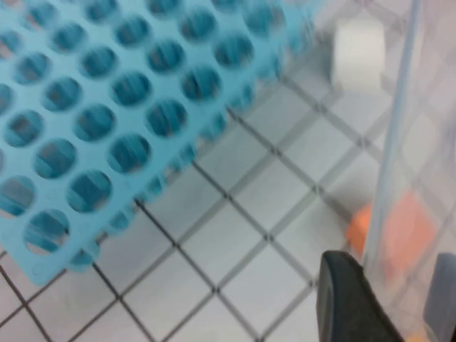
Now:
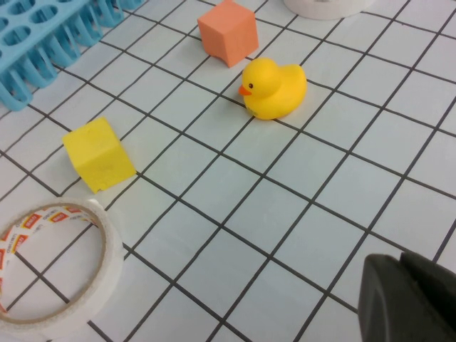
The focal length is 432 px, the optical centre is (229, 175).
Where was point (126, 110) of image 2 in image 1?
[229, 319]
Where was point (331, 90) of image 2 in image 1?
out of view
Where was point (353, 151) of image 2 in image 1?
out of view
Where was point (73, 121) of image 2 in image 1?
[156, 319]
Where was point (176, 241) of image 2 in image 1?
out of view
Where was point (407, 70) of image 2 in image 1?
out of view
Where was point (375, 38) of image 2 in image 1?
out of view
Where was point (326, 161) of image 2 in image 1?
out of view
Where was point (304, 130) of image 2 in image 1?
out of view
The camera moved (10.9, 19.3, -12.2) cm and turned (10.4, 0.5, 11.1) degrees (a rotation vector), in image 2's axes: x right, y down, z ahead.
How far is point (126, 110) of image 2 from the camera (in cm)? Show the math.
Same point in image 1: (229, 319)
Lens distortion: small
Corrected for the turn = (229, 319) rotated by (-10.4, -0.5, -11.1) degrees = (263, 410)
Shift in y = 410 − 110 = 300 px
Pixels from centre = 410 − 175 = 235 px
Depth = (focal length × move down − pixels from centre × move ahead) / shift = (432 × 19.3 − 235 × (-12.2)) / 300 = (8337.6 − (-2867)) / 300 = 11204.6 / 300 = 37.3 cm
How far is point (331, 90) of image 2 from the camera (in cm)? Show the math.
Same point in image 1: out of view, so can't triangulate
Depth by eye ≈ 34.7 cm
